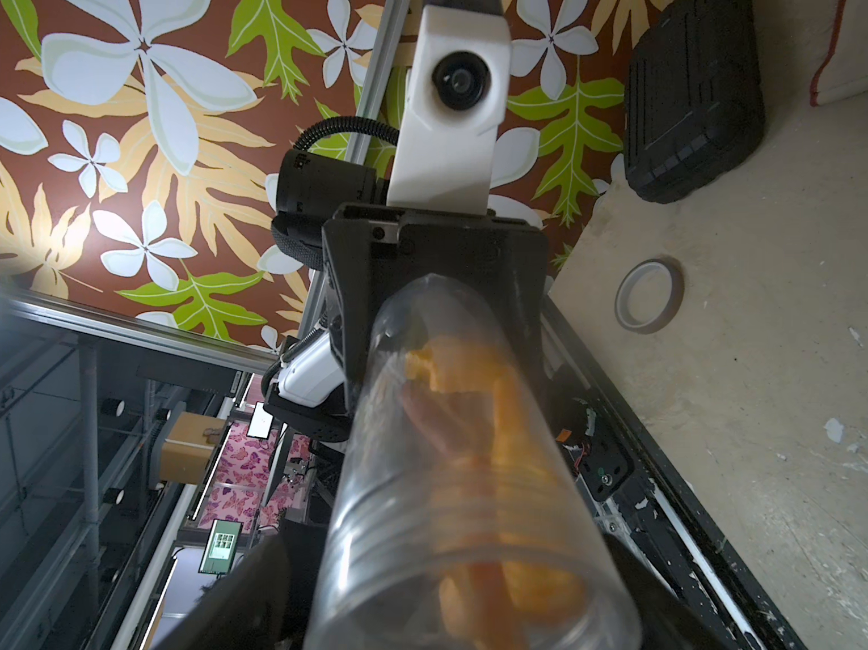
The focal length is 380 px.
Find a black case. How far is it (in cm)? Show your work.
Pixel: (696, 117)
Opposite edges: (626, 101), (762, 101)
Span in the image = 762 − 626 = 136 px
Actual span ≈ 16.4 cm
Depth = focal length × actual span ÷ span in the image = 380 × 16.4 ÷ 136 = 45.8 cm
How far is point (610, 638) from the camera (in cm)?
6.3
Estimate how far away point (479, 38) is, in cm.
13.0
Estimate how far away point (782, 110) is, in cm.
40.3
